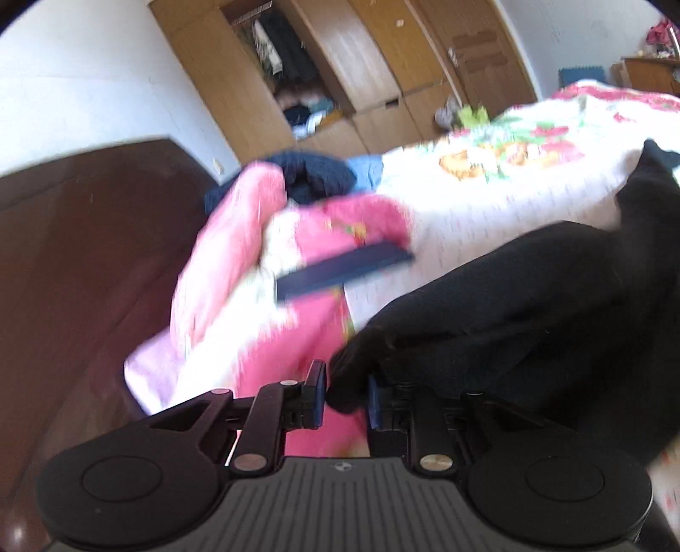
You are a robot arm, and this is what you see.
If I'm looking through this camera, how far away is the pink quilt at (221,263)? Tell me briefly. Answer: Somewhere near 18.6 inches.
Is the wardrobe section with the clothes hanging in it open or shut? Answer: Open
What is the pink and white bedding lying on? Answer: The bed
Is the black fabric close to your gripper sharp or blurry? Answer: Blurry
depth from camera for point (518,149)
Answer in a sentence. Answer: The depth is 24.2 inches.
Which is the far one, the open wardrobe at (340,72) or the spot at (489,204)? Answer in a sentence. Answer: The open wardrobe, it's more distant.
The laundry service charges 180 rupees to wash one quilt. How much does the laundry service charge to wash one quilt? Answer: 180 rupees
